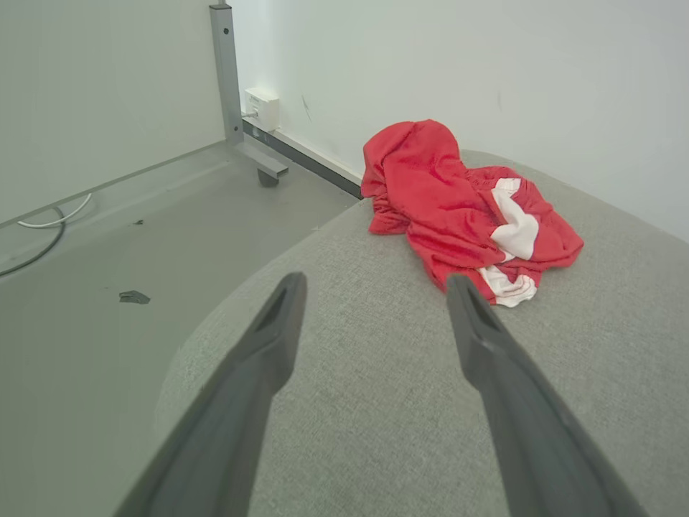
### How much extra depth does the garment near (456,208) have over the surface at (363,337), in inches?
2.5 inches, approximately.

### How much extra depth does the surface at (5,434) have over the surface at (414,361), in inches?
8.8 inches, approximately.

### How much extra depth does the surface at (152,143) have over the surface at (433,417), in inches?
22.0 inches, approximately.

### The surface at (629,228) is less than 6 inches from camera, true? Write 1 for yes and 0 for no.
0

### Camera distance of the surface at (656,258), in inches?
The surface at (656,258) sits about 13.0 inches away.

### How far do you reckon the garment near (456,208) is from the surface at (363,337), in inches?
Around 5.8 inches, point to point.

